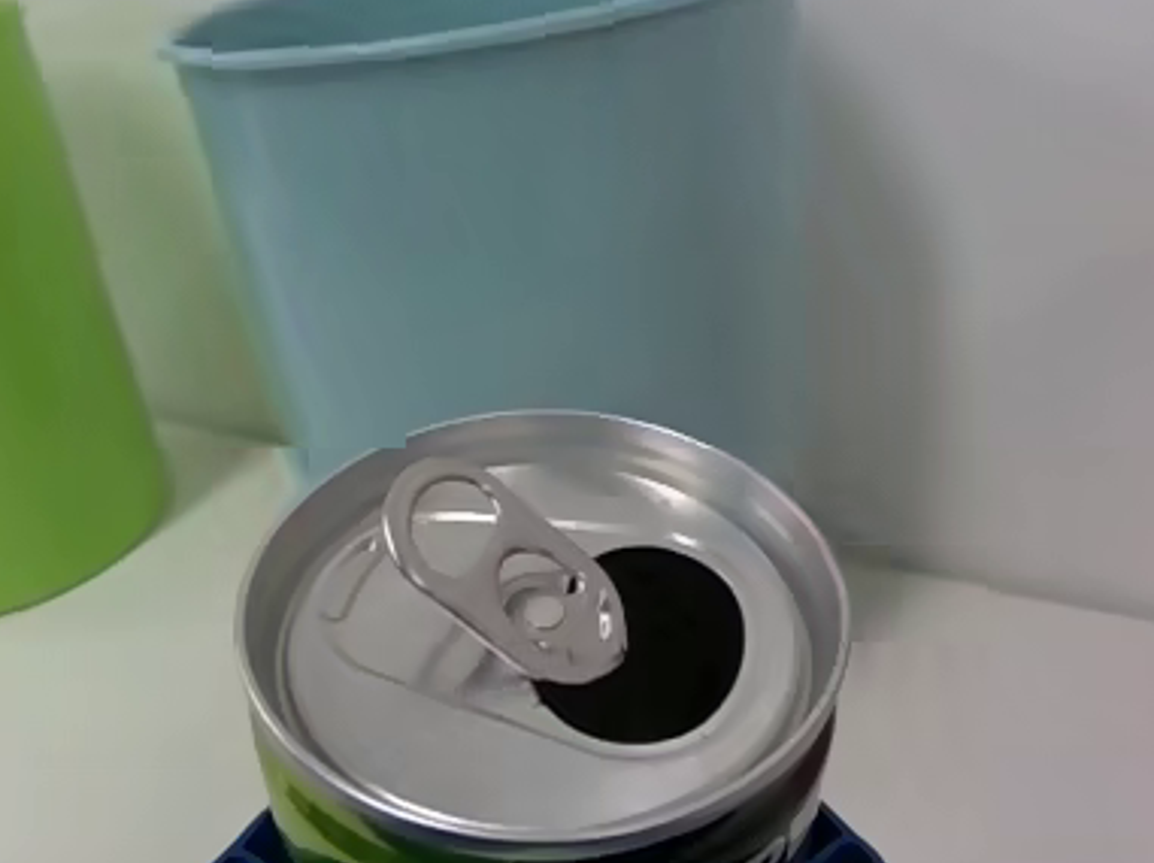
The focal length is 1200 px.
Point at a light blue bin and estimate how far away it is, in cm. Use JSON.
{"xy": [619, 168], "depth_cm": 25.4}
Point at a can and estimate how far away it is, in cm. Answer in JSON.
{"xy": [558, 788], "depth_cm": 9.9}
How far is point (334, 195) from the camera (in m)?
0.258
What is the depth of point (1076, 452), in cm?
37.5
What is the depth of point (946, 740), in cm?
35.1
